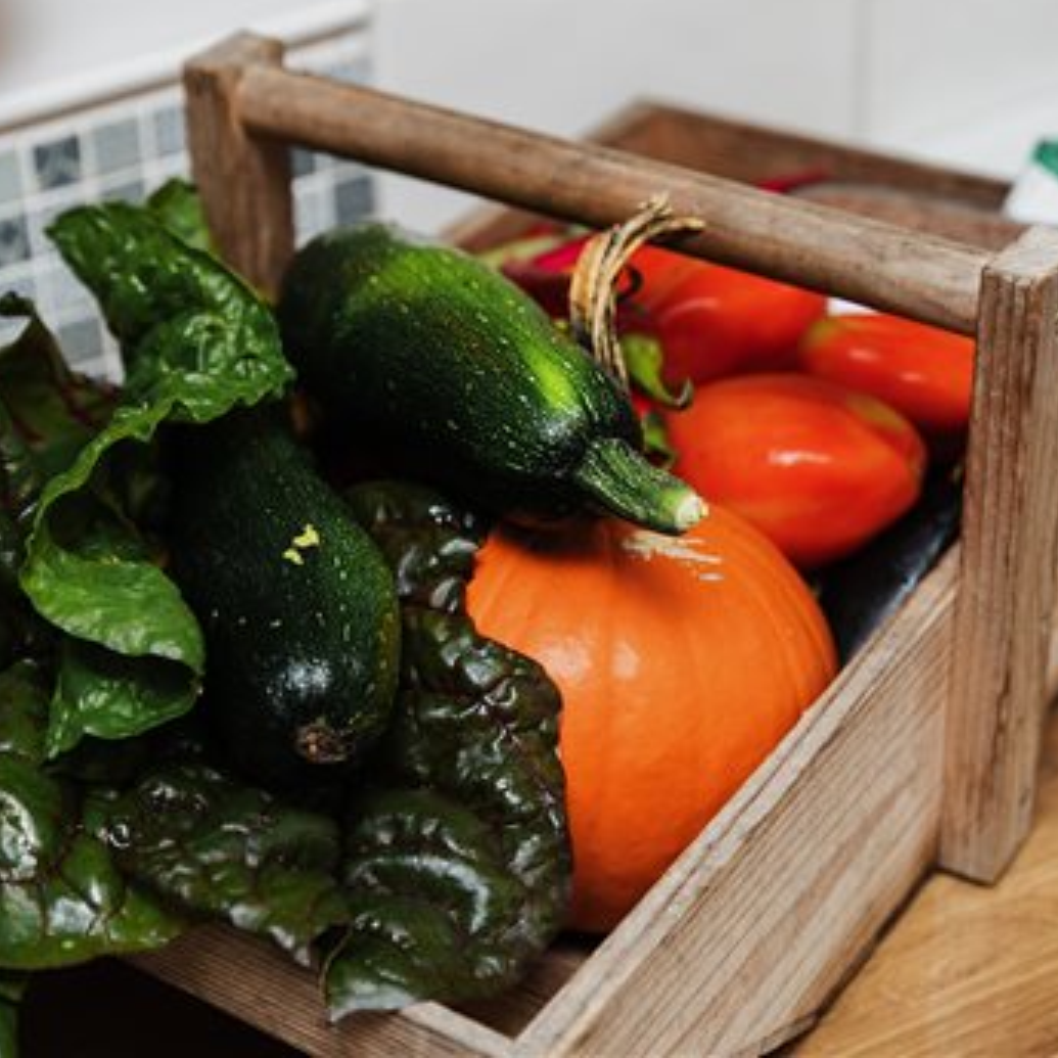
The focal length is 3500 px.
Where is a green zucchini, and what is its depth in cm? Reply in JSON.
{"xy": [467, 378], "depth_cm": 112.6}
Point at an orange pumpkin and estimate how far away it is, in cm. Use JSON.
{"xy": [654, 679], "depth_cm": 112.0}
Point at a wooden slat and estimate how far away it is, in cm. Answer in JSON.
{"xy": [621, 194], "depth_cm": 118.8}
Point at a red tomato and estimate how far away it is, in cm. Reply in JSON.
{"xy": [798, 461], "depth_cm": 121.0}
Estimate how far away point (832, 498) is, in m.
1.215
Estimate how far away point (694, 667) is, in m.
1.126
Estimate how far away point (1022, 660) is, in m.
1.193
